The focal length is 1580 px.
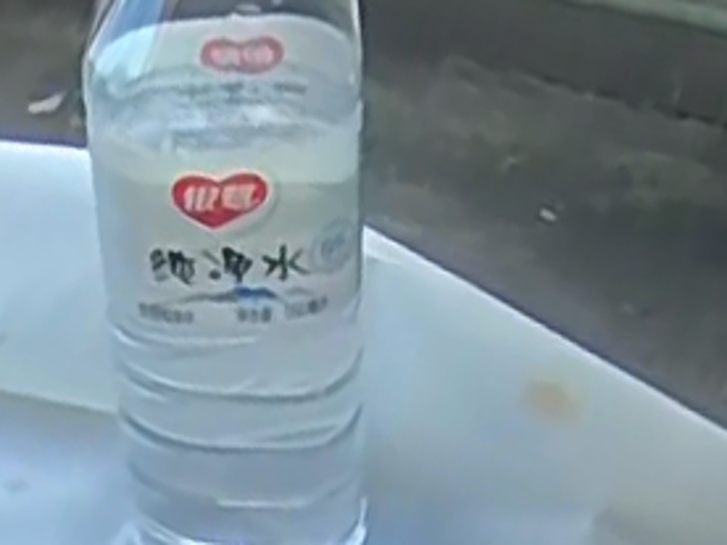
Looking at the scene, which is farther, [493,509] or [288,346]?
[493,509]

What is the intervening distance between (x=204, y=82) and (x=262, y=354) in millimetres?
70

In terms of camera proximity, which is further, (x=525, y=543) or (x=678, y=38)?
(x=678, y=38)

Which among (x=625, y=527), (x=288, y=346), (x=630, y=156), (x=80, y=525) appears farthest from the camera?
(x=630, y=156)

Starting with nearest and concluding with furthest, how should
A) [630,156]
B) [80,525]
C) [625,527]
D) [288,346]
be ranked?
[288,346], [625,527], [80,525], [630,156]

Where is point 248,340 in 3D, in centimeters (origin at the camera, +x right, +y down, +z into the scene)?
(-2.6, 1.6, 35.8)

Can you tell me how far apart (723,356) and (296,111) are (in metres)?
1.106

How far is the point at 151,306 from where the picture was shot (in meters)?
0.353

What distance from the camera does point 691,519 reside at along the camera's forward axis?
16.20 inches

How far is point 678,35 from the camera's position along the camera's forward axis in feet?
5.828

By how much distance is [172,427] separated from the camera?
1.229 feet

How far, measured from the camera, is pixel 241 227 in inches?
13.31

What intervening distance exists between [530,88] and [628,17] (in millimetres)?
170

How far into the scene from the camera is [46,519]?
0.444 metres

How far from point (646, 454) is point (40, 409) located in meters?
0.174

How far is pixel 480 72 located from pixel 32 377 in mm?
1581

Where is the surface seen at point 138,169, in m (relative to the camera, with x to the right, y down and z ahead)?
(-0.048, -0.022, 0.334)

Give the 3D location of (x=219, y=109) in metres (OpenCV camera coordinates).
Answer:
(-0.035, -0.040, 0.383)

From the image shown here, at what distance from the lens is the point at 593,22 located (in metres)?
1.844

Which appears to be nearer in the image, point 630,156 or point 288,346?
point 288,346

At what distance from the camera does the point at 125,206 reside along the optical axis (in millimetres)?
340

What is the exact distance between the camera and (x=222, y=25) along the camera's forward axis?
0.378m
